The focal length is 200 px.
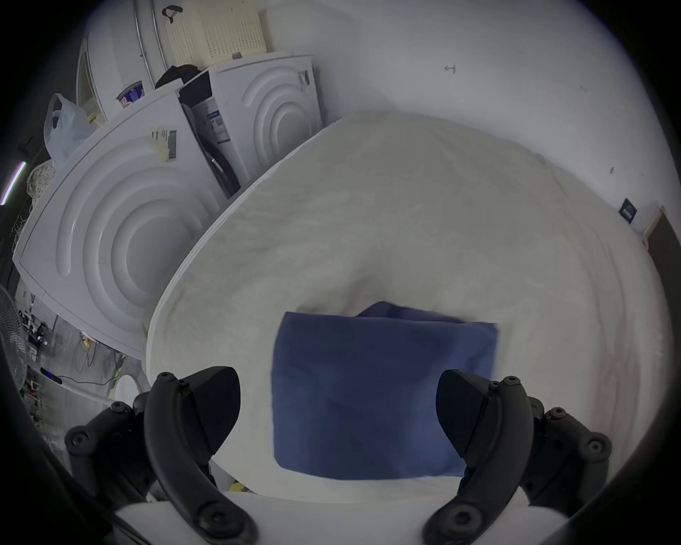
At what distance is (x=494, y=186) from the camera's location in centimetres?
33.4

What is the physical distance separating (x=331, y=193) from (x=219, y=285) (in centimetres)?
25.2

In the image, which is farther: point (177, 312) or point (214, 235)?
point (214, 235)

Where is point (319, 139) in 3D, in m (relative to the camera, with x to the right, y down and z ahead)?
(-0.064, -0.395, 0.510)

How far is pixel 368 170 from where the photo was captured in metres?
0.387

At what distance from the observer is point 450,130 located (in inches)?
20.80

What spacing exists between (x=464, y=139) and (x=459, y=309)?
602mm

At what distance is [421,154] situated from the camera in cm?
41.3

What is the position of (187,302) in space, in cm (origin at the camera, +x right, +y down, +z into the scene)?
(-25.5, 4.8, 27.1)

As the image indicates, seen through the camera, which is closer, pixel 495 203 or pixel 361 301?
pixel 361 301

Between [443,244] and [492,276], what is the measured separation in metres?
0.088

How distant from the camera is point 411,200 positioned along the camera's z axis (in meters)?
0.325

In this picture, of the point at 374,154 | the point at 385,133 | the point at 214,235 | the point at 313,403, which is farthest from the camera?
the point at 385,133

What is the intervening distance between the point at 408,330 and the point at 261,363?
0.172 m

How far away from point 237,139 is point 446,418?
72.1cm

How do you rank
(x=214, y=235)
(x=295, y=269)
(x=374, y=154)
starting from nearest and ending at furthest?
(x=295, y=269) → (x=214, y=235) → (x=374, y=154)

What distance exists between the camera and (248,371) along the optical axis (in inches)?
8.31

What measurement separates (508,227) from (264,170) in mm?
552

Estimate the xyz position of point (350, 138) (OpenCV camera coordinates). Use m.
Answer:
(0.029, -0.387, 0.495)

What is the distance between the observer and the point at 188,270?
30.4cm

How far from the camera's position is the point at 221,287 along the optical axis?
0.910 ft

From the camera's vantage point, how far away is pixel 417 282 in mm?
246

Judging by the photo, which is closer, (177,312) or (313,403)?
(313,403)
